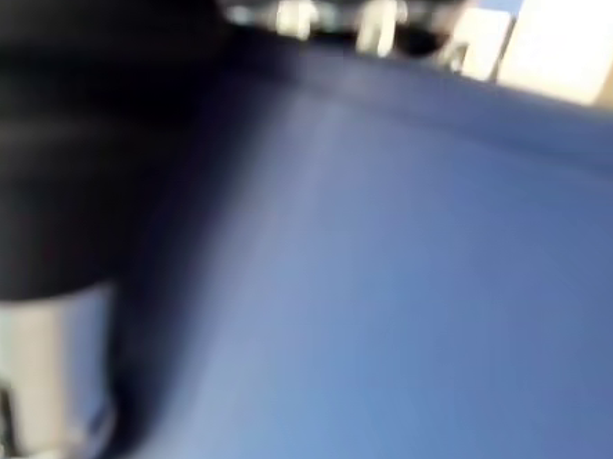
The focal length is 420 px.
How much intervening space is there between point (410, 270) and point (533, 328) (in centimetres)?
2.5

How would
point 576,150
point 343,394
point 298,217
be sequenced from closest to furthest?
point 576,150
point 298,217
point 343,394

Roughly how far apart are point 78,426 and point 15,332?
31 mm

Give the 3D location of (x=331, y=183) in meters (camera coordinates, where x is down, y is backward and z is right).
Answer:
(-0.010, -0.088, 0.005)

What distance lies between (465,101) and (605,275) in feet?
0.139

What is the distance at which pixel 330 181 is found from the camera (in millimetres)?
88

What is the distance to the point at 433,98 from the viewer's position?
0.271 ft

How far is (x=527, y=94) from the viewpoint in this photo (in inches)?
3.16

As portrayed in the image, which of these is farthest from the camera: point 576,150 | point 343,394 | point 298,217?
point 343,394

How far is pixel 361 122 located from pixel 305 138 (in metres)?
0.012

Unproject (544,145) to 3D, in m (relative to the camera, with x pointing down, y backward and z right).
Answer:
(-0.016, -0.082, 0.044)

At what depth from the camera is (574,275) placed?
3.36 inches

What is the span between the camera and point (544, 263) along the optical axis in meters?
0.085

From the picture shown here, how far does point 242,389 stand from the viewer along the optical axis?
0.136 m

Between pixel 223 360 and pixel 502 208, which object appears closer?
pixel 502 208

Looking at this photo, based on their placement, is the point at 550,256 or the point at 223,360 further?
the point at 223,360

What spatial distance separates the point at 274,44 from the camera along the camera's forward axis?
0.285 feet

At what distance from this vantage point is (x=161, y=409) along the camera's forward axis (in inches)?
5.12

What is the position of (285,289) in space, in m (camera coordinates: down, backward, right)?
(0.018, -0.125, -0.006)

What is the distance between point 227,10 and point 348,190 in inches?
1.97

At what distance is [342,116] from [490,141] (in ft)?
0.093

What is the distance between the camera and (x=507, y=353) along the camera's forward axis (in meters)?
0.087

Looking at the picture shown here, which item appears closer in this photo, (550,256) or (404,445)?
(550,256)
